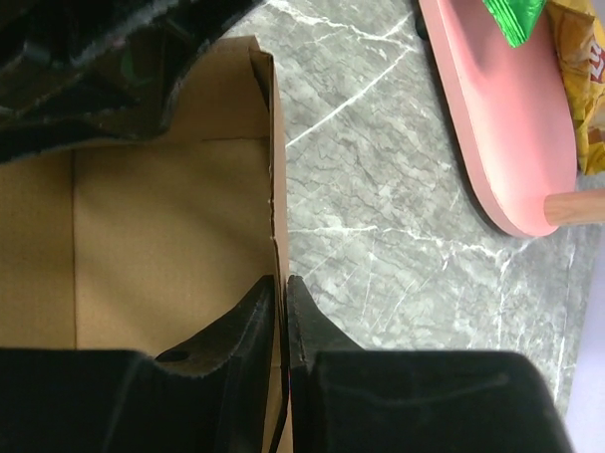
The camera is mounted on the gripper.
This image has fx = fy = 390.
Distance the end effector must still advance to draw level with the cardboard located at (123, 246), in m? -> 0.029 m
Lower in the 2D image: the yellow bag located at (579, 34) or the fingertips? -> the fingertips
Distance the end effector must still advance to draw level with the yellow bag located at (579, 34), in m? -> 0.296 m
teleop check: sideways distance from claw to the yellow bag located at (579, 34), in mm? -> 268 mm to the right
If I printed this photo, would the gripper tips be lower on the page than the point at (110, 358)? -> no
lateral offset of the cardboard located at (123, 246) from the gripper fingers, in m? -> 0.073 m to the left
